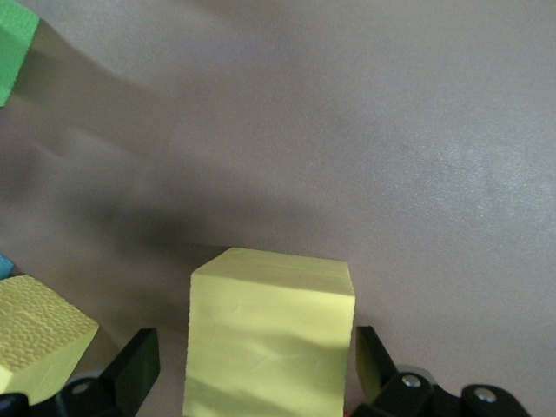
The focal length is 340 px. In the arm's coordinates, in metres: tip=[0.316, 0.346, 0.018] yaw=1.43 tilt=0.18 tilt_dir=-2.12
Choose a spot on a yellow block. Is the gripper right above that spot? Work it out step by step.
Yellow block: pixel (271, 334)
Where the gripper would land: (257, 332)
Offset right in the picture ≈ 0.014 m
Offset up in the picture ≈ 0.014 m
Picture right, in the arm's axes = (cos(yaw), sin(yaw)) = (cos(1.43), sin(1.43)) = (0.140, 0.990)
Picture up, in the arm's axes = (-sin(yaw), cos(yaw)) = (-0.990, 0.140)
Move = offset right * picture right + offset up * picture up = 0.014 * (0.140, 0.990) + 0.014 * (-0.990, 0.140) = (-0.012, 0.016) m
New position = tip + move = (0.316, 0.346) + (-0.012, 0.016) = (0.304, 0.362) m
Distance to move = sqrt((-0.012)^2 + 0.016^2) = 0.02000 m
Lined up (within 0.02 m)? 0.02000 >= 0.02, so no
